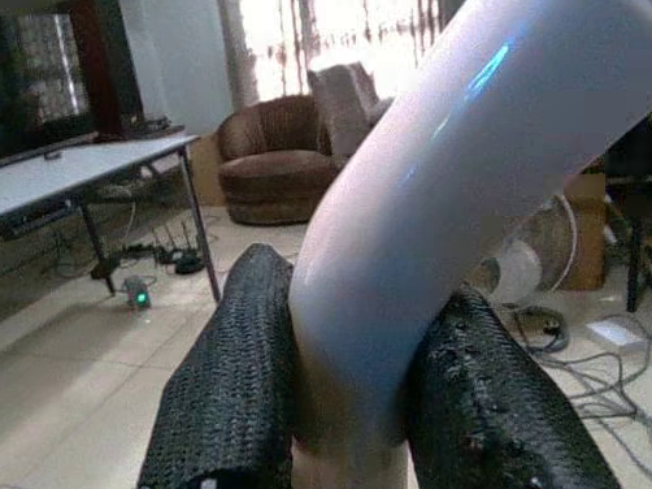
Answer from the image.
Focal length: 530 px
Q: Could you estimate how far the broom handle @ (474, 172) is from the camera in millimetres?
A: 66 mm
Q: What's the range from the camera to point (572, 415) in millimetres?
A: 67 mm
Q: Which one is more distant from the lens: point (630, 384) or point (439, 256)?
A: Point (630, 384)
